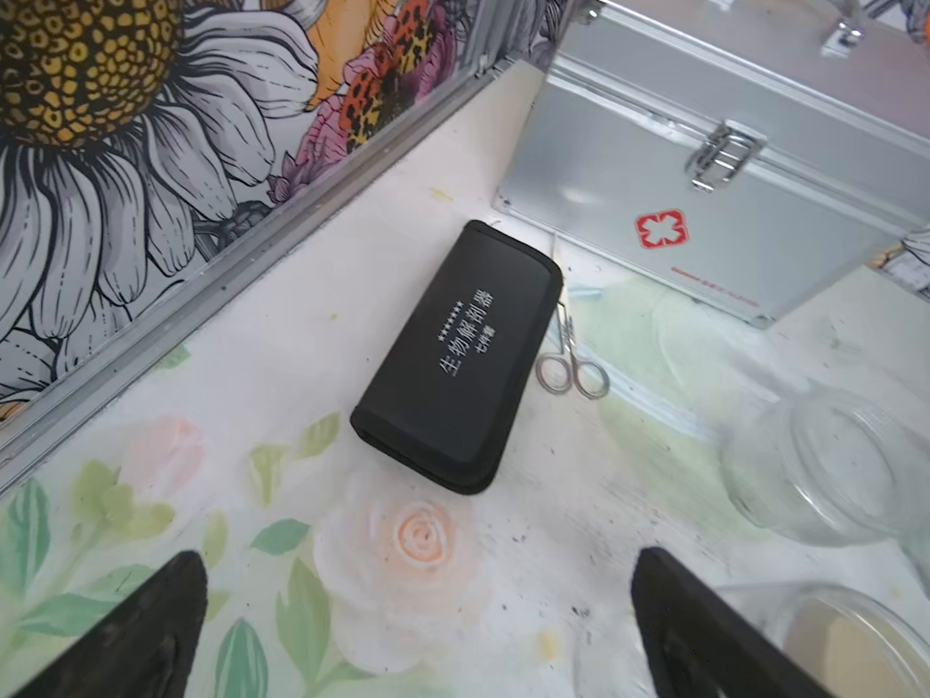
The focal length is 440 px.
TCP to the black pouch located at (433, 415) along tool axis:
0.141 metres.
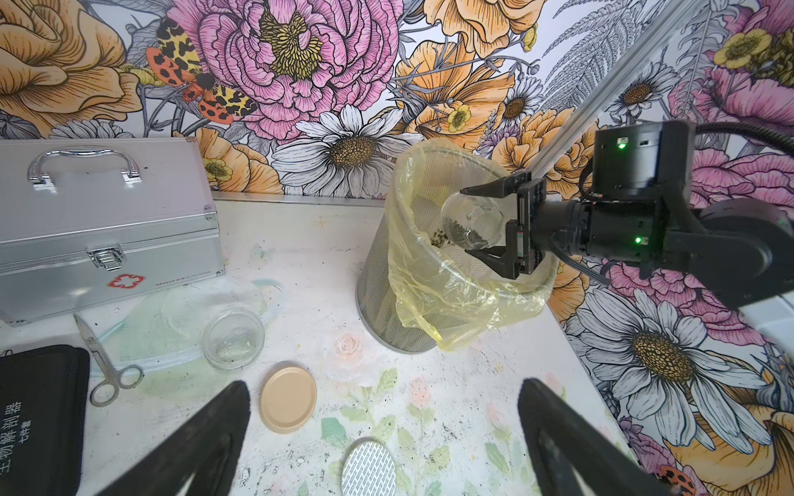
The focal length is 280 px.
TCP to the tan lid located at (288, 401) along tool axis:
0.204 metres.
